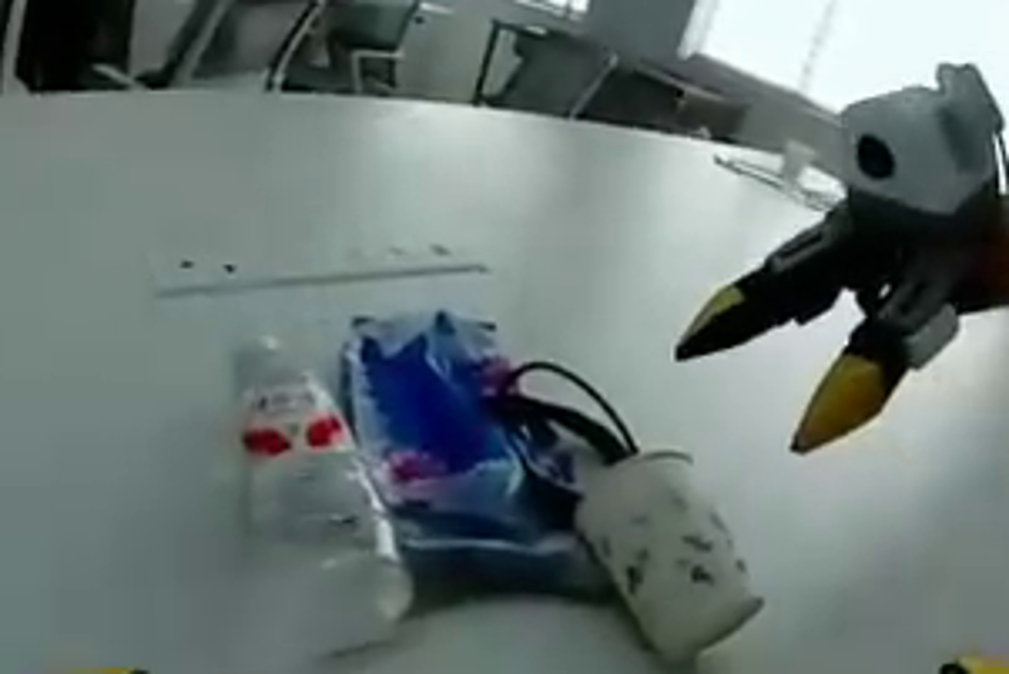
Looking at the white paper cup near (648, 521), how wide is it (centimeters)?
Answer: 5.4 cm.
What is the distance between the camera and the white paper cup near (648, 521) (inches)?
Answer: 12.1 in.
